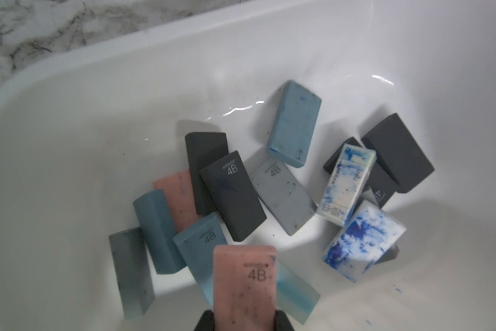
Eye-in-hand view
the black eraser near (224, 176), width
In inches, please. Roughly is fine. 1 in.
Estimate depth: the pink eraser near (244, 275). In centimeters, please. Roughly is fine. 8 cm.
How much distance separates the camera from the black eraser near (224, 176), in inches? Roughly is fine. 5 in.
